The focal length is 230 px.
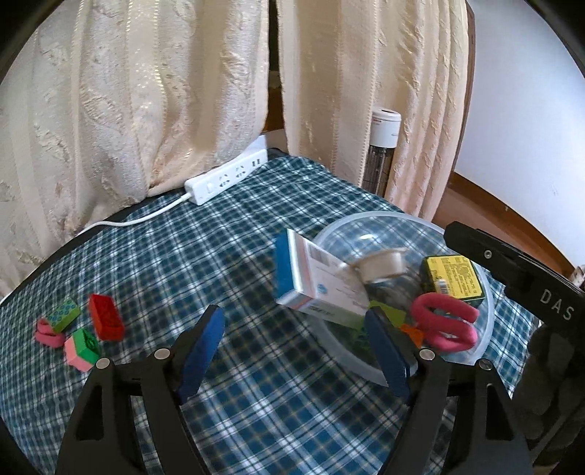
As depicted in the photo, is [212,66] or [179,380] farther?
[212,66]

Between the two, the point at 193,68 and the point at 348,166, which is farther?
the point at 348,166

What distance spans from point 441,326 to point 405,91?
0.78 metres

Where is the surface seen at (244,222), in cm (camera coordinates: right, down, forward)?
(-7.3, -3.7, 32.9)

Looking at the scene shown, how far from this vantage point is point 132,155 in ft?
0.92

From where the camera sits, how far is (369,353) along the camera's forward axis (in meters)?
0.18

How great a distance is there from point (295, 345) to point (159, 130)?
0.40 m

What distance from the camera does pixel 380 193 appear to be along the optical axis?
2.276 feet

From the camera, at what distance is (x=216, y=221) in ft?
1.09

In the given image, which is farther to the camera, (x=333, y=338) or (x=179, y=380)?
(x=333, y=338)

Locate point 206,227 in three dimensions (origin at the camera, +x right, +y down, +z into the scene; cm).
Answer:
(-13.3, -3.1, 32.4)

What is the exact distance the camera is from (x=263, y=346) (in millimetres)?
195

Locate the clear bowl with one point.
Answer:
(486, 329)

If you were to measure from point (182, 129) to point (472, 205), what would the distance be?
2.47m

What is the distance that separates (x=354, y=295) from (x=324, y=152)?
45.6 cm

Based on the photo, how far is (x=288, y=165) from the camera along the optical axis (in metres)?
0.46

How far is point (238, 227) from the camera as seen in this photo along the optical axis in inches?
12.62

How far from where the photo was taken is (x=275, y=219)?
328 millimetres
